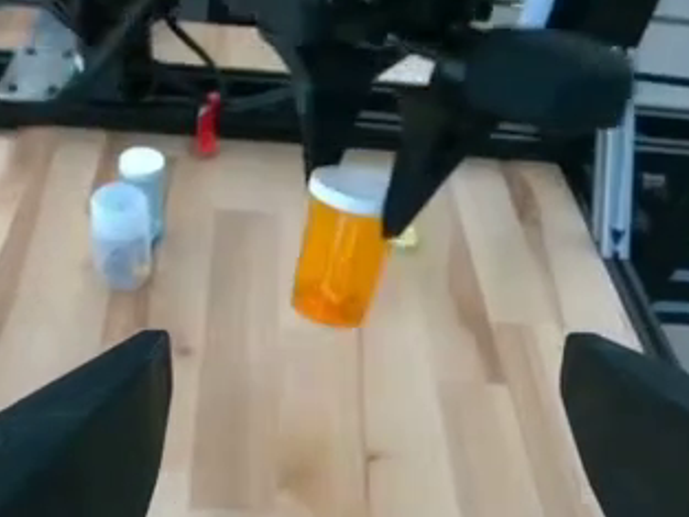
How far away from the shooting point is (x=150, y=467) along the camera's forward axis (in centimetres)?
9.5

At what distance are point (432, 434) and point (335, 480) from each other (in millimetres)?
62

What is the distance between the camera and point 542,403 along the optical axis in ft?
1.36

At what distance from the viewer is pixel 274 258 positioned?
463mm

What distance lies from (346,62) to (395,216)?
0.243 ft

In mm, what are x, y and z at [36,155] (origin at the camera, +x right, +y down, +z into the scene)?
(-222, -75, 500)

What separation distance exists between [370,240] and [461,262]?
0.618 ft

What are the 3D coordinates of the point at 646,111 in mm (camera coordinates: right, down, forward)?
(255, -126, 615)

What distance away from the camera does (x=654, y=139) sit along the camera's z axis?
605 millimetres

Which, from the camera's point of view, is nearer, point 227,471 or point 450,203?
point 227,471

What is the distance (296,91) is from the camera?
1.035 ft

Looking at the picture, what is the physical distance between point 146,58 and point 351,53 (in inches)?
10.41

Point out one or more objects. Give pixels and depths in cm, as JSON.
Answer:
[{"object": "orange bottle", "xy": [340, 254], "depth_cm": 31.3}]

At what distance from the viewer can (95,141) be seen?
1.704 feet

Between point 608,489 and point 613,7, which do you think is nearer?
point 608,489

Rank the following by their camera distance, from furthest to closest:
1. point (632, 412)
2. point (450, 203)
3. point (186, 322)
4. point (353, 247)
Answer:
1. point (450, 203)
2. point (186, 322)
3. point (353, 247)
4. point (632, 412)

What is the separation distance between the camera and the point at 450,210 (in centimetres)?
52.4

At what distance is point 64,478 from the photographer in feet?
0.23
